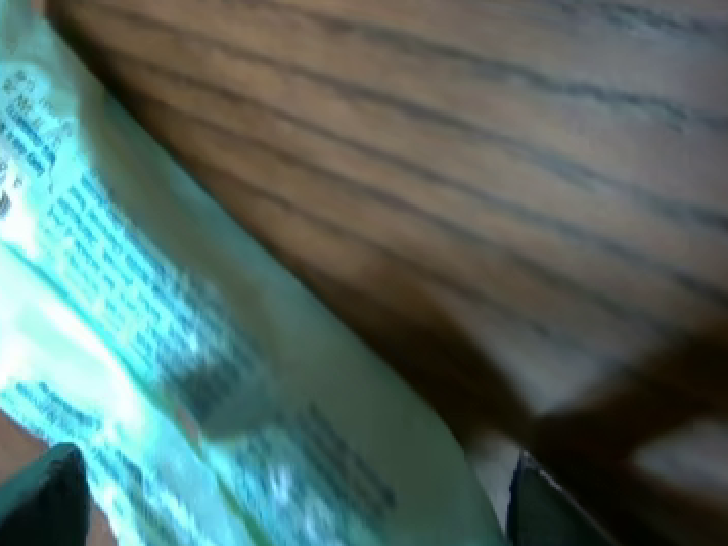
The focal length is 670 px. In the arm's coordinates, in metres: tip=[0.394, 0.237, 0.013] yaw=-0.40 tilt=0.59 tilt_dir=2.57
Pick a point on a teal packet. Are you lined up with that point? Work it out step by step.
Teal packet: pixel (289, 495)
Spot straight below the gripper: (293, 481)
Offset right in the picture ≈ 0.001 m
Offset up in the picture ≈ 0.000 m
Picture right, in the arm's axes = (cos(yaw), sin(yaw)) = (cos(-0.40), sin(-0.40)) = (0.921, -0.389)
Picture up, in the arm's axes = (-sin(yaw), cos(yaw)) = (0.389, 0.921)
Move = offset right × picture right + offset up × picture up = 0.001 × (0.921, -0.389) + 0.000 × (0.389, 0.921) = (0.001, 0.000) m
Goal = tip + move = (0.394, 0.237) + (0.001, 0.000) = (0.395, 0.237) m
Distance to move = √(0.001² + 0.000²) = 0.001 m
Lined up (within 0.02 m)? 0.001 < 0.02, so yes
